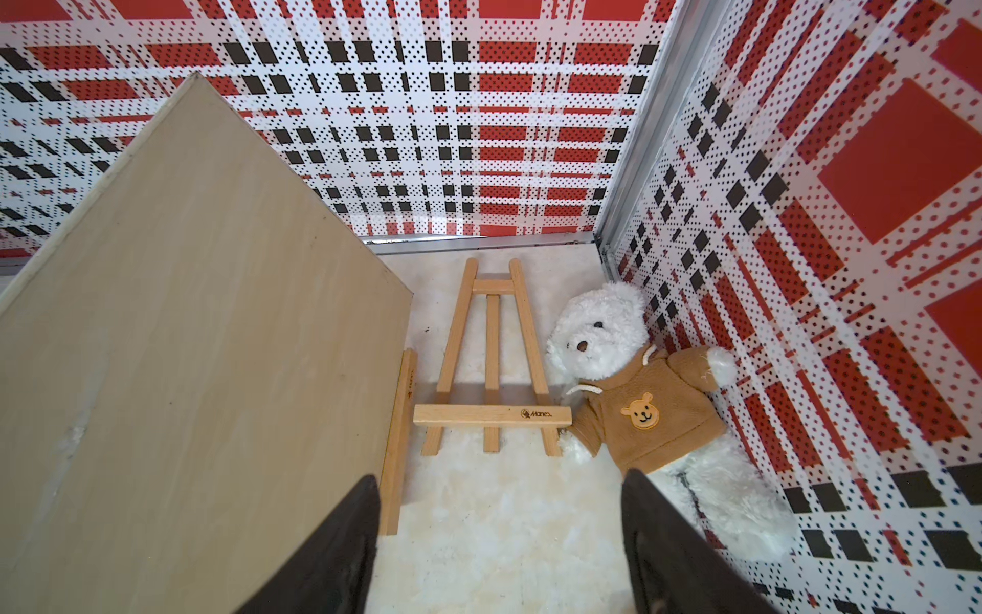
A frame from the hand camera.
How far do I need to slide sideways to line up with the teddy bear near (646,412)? right by 17.0 centimetres
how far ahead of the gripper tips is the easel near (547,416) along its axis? around 25.5 centimetres
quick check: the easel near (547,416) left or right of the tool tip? right
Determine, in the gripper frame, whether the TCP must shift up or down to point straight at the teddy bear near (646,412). down
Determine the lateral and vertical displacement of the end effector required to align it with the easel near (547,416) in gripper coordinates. right by 6.2 centimetres, down by 21.5 centimetres
